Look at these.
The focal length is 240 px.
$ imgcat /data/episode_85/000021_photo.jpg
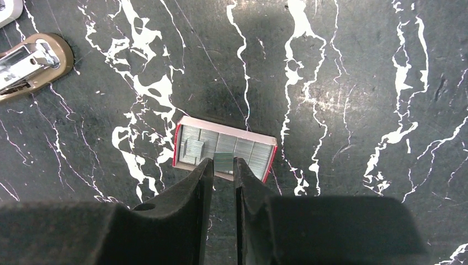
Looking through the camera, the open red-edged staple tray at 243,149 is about 6.8 inches away.
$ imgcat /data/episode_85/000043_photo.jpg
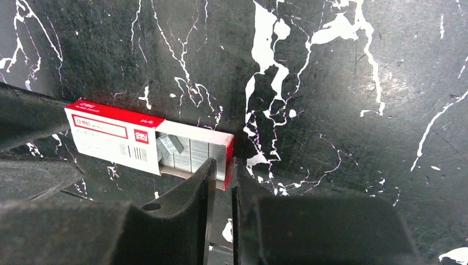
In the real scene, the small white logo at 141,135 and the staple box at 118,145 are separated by 0.8 inches, point to point.
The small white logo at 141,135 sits 5.9 inches from the camera.
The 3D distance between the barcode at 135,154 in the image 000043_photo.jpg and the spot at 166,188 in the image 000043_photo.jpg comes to 1.9 inches.
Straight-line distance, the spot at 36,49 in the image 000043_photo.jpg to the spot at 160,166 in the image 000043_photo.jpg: 4.4 inches.
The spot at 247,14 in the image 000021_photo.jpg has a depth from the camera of 5.5 inches.
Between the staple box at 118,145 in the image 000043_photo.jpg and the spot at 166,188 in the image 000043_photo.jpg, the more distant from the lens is the spot at 166,188 in the image 000043_photo.jpg.
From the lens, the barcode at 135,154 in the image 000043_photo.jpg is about 6.3 inches away.
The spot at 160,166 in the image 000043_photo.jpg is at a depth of 6.7 inches.
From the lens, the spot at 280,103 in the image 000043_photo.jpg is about 5.1 inches away.
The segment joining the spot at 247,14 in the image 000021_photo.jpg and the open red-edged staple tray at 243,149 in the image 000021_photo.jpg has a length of 3.5 inches.
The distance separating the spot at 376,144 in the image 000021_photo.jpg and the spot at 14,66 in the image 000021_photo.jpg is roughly 9.6 inches.
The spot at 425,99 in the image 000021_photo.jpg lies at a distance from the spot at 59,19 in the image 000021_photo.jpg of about 9.4 inches.
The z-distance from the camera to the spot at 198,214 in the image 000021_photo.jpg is 4.1 inches.
